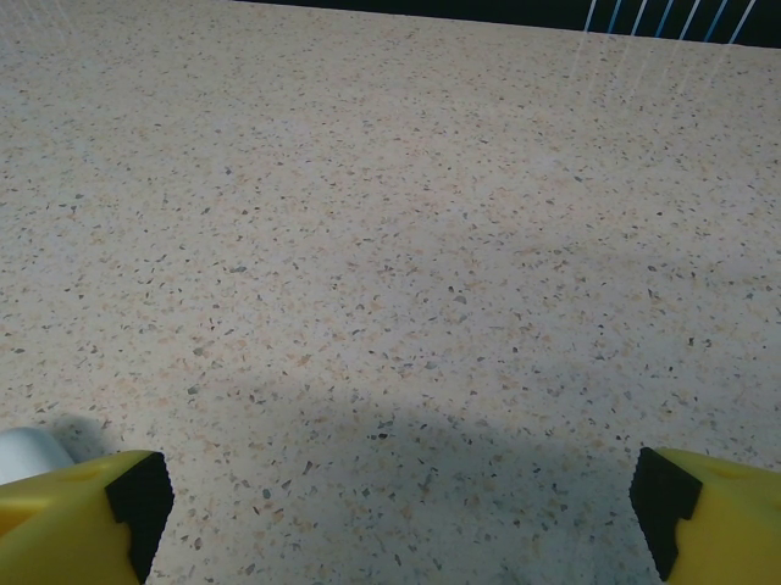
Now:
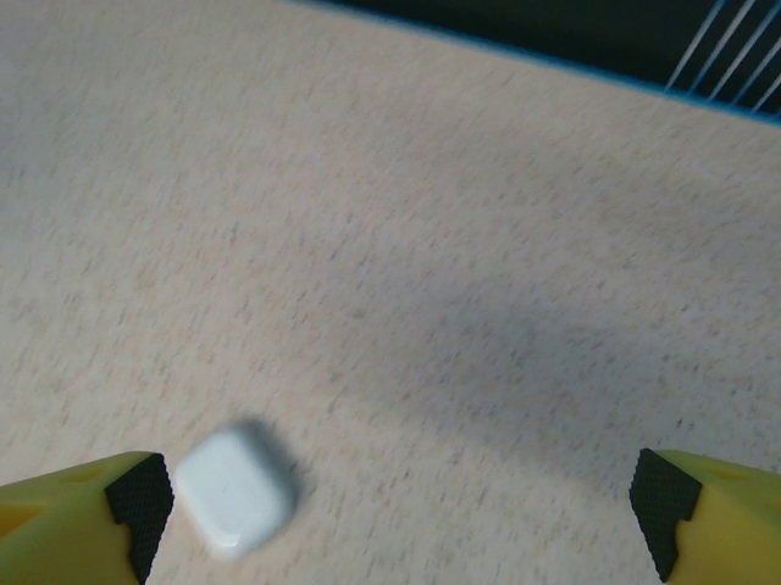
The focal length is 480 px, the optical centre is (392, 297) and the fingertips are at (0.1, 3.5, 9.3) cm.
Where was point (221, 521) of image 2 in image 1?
out of view
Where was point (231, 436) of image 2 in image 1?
[12, 440]
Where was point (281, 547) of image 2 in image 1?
out of view
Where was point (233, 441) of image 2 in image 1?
[13, 444]
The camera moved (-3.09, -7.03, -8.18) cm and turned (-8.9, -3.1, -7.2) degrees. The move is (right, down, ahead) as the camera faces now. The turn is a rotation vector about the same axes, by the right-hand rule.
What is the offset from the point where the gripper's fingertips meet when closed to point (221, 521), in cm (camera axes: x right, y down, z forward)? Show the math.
In image 1: out of view, so can't triangulate
Depth by eye: about 22.4 cm
Right of the camera: about -8.1 cm
Down from the camera: about 10.6 cm
From the fingertips = (right, down, depth) - fingertips = (-8.1, 10.6, 22.4) - (0.1, 3.5, 9.3) = (-8.2, 7.1, 13.1) cm
Between the fingers? no
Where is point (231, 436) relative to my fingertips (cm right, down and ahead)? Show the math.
In image 1: (12, 440)
Lens distortion: small
With the camera's turn undone = (12, 440) rotated by (8.9, 3.1, 7.2) degrees = (52, 315)
Disparity in x = 52 - 231 = -179 px
Pixels from centre = 52 - 392 = -340 px
Depth = (focal length * move right - pixels from centre * move ahead) / disparity = (480 * (-3.09) - (-340) * (-8.18)) / (-179) = (-1483.2 - 2781.2) / (-179) = -4264.4 / (-179) = 23.8 cm
Right of the camera: about -8.1 cm
Down from the camera: about 7.0 cm
From the fingertips = (right, down, depth) - fingertips = (-8.1, 7.0, 23.8) - (0.1, 3.5, 9.3) = (-8.2, 3.5, 14.5) cm
Between the fingers? no
